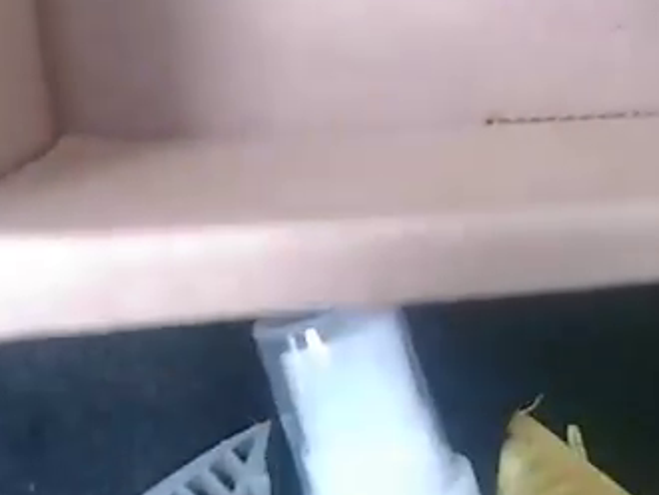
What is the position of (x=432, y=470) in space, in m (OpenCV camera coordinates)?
(0.013, 0.028, 0.112)

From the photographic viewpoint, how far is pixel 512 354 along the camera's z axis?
12.6 cm

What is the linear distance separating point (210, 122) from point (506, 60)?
38 millimetres

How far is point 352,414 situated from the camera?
112 mm

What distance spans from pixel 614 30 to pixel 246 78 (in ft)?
0.156

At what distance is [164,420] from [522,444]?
0.050 m

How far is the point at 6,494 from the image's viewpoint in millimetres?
122

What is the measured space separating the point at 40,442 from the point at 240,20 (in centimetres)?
6.0

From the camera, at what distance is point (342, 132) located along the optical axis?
4.58 inches

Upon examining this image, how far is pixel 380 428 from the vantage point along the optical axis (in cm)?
11.2

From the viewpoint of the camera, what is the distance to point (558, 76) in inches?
4.68

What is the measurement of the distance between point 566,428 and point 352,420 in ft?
0.119

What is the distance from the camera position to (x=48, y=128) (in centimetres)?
11.1

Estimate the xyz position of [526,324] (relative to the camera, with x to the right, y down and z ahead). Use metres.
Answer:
(0.027, 0.011, 0.125)

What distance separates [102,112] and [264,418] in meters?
0.044

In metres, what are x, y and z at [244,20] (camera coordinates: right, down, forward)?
(-0.010, -0.027, 0.114)

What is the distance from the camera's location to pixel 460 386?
12.6 cm

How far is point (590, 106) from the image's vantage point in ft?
0.393
